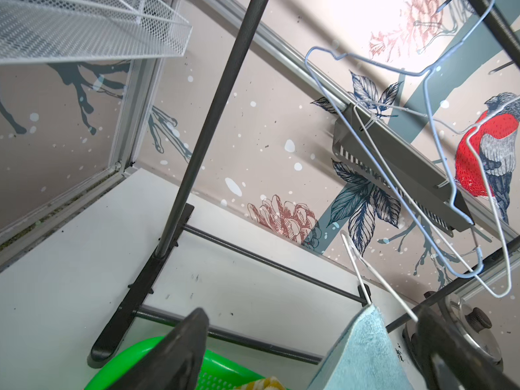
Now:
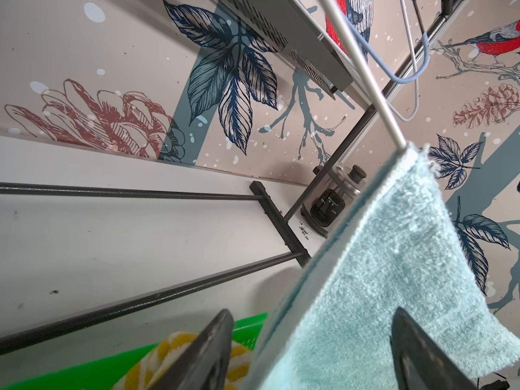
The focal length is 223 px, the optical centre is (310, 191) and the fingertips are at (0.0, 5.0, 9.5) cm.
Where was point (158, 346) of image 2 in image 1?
[264, 379]
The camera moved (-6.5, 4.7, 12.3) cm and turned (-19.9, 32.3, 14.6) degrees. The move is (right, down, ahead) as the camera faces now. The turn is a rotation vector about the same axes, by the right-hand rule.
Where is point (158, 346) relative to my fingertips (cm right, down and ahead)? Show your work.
Match in image 1: (264, 379)
Lens distortion: small, but non-square pixels can throw off triangulation
Depth ≈ 15.3 cm
Right of the camera ≈ -10.4 cm
Down from the camera ≈ 10.0 cm
Offset = (right, down, depth) - fingertips = (-10.4, 10.0, 15.3) - (0.0, 5.0, 9.5) = (-10.4, 5.0, 5.8) cm
Would the fingertips close on that exact spot? no
